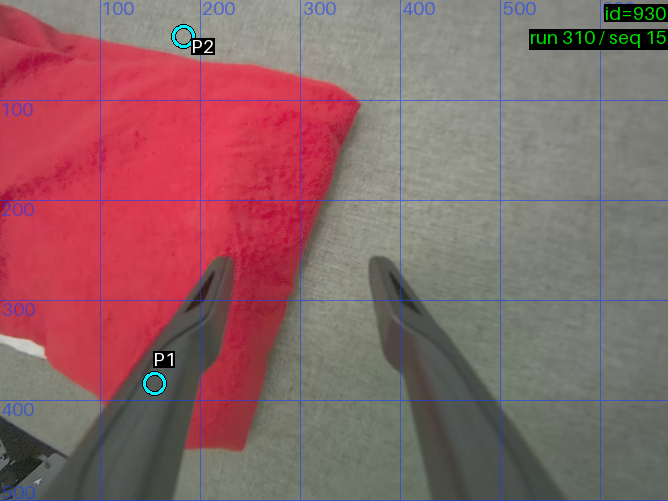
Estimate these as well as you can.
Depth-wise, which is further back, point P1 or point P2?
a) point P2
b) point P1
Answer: a
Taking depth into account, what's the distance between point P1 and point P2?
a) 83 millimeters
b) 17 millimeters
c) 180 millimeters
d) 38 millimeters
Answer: c
